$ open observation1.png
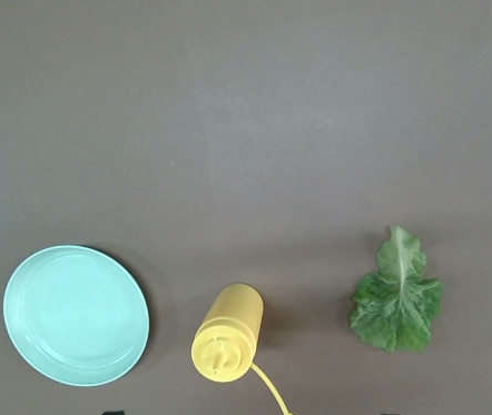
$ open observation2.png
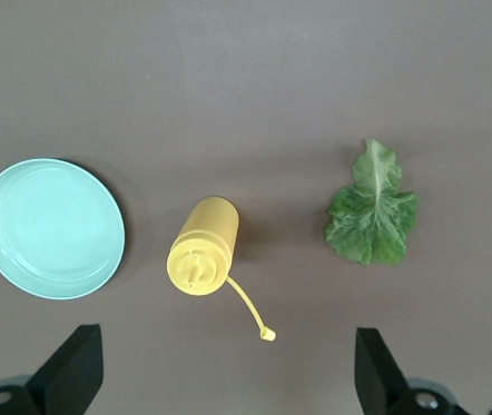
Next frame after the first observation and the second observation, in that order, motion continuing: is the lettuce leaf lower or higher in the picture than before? higher
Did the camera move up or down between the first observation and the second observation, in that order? down
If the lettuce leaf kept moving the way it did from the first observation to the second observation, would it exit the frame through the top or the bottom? the top
